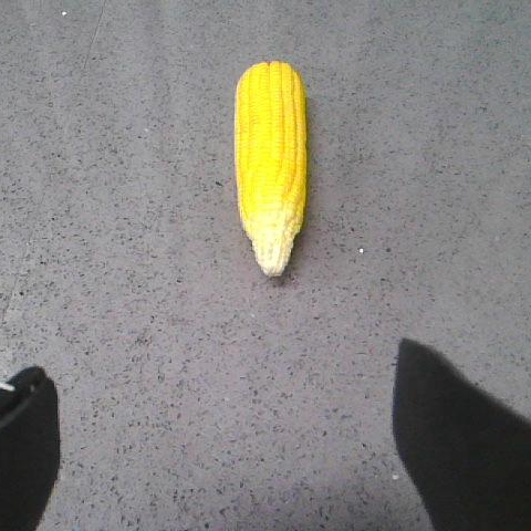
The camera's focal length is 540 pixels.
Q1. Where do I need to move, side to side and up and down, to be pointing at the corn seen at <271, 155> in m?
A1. right by 0.03m / up by 0.01m

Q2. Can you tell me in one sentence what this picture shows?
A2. A yellow ear of corn lies on a speckled grey surface, with two dark gripper fingers visible at the lower corners.

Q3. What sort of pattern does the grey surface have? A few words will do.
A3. Small dark and light speckles

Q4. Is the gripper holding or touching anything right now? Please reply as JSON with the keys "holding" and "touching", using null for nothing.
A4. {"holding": null, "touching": null}

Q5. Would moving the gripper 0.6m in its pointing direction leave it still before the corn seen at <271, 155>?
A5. no

